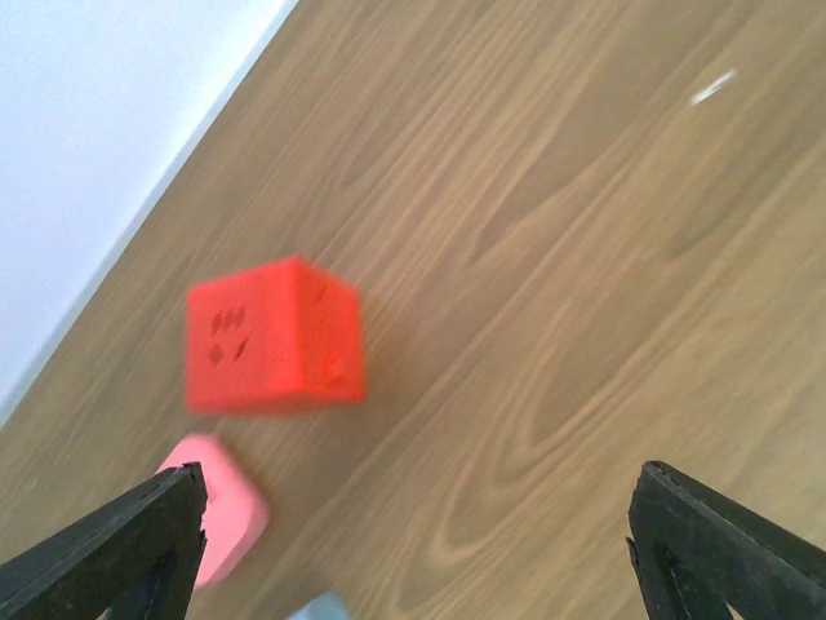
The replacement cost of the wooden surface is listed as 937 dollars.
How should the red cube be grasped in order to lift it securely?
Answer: By two opposite flat sides.
Along the gripper's forward direction, how far do the fingertips have left to the red cube at (272, 335) (inches)?
Answer: about 4.4 inches
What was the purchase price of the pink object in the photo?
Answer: The photo cannot show this.
How close are the fingertips to the pink block at (218, 510), distance-wise (inches)?
Answer: about 7.6 inches
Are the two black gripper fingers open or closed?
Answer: Open, set apart.
Is the red cube at (272, 335) located at the right of the gripper, in this picture? True or false?
Answer: false
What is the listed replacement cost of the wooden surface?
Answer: The listed replacement cost is 937 dollars.
